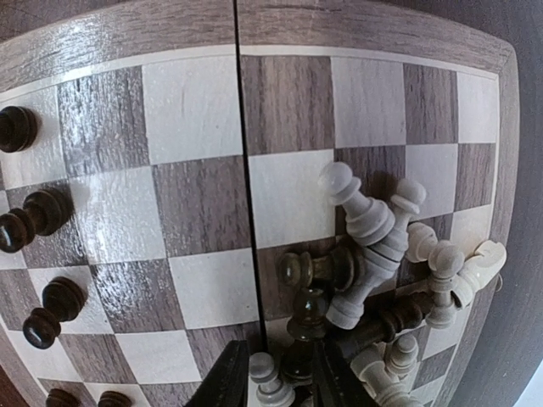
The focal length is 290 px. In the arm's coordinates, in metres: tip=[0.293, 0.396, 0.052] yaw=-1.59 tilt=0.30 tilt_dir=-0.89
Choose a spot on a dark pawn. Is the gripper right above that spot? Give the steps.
Dark pawn: at (63, 298)
Spot straight below the gripper: (272, 333)
Error right in the picture ≈ -0.075 m
Error up in the picture ≈ 0.026 m
Picture right, in the arm's axes = (cos(yaw), sin(yaw)) = (cos(-1.59), sin(-1.59)) = (-0.019, -1.000)
Picture up, in the arm's axes = (-sin(yaw), cos(yaw)) = (1.000, -0.019)
Move = error right × picture right + error up × picture up = -0.075 × (-0.019, -1.000) + 0.026 × (1.000, -0.019) = (0.027, 0.075) m
Target = tip + move = (0.293, 0.396) + (0.027, 0.075) = (0.320, 0.471) m
Length of the move = √(0.027² + 0.075²) = 0.080 m
Lined up (within 0.02 m)? 0.080 ≥ 0.02, so no
